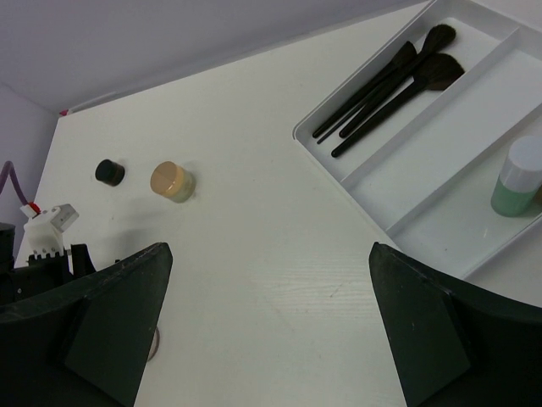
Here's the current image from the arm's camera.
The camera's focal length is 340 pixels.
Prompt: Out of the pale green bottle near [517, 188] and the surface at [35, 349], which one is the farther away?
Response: That would be the pale green bottle near [517, 188].

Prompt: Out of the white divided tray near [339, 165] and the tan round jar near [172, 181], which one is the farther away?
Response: That would be the tan round jar.

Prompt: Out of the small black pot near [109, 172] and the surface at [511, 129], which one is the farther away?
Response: That would be the small black pot near [109, 172].

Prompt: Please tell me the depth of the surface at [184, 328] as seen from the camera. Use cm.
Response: Looks like 47 centimetres.

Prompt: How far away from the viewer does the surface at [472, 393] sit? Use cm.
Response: The depth is 7 centimetres.

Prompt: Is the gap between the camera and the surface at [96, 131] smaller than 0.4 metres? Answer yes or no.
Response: No.

